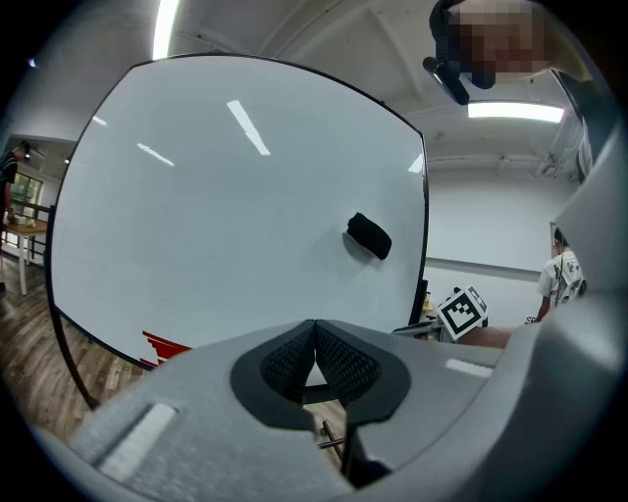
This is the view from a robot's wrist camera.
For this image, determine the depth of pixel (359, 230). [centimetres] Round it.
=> ~29 cm
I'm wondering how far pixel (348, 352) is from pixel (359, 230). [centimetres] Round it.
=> ~25 cm
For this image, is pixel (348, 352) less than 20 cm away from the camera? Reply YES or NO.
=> YES
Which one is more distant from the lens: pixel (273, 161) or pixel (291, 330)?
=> pixel (273, 161)
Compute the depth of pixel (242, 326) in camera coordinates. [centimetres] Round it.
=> ~26 cm
